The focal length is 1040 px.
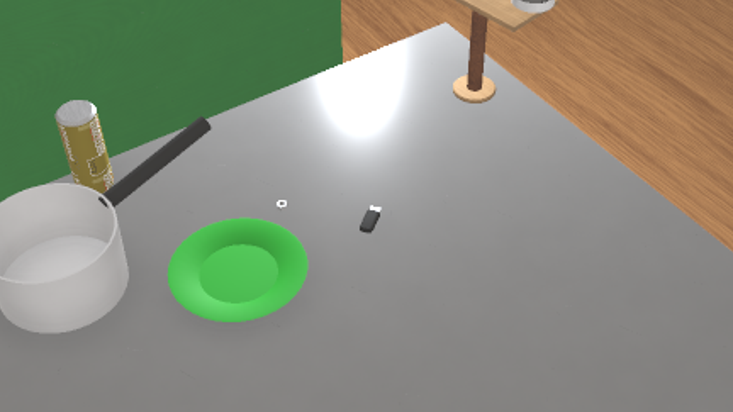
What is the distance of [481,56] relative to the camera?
60.48 inches

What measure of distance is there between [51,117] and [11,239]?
1.801ft

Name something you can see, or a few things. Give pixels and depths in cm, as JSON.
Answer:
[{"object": "pot", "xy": [63, 244], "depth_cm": 136.8}, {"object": "can", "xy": [85, 144], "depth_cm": 137.0}, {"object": "plate", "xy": [238, 270], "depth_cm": 133.1}]

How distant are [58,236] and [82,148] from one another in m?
0.121

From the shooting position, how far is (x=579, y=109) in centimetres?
278.5

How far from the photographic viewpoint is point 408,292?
1.306 meters

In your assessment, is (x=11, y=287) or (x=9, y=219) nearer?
(x=11, y=287)

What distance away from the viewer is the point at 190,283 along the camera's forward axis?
4.294ft

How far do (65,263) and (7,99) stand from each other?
0.534 meters

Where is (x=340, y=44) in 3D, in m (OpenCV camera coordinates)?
(-0.053, -0.328, 2.122)

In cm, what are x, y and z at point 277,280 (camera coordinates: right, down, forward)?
(-11.3, 9.5, 131.7)

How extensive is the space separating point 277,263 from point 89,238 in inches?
10.14

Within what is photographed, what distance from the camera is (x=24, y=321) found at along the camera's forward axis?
1257 mm

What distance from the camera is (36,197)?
1323 millimetres

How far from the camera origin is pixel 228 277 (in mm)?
1323

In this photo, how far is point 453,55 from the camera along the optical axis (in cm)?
165.9
